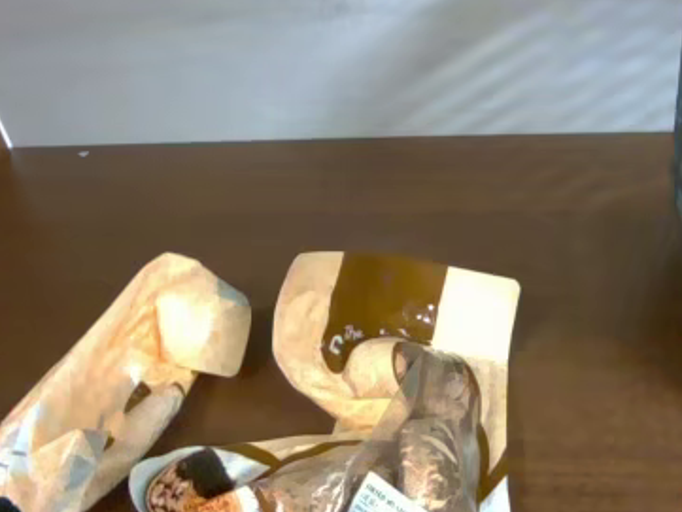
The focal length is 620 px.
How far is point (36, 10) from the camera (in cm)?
59.3
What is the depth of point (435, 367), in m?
0.295
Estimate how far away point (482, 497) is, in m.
0.264
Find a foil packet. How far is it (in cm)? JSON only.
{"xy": [76, 433], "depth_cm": 25.0}
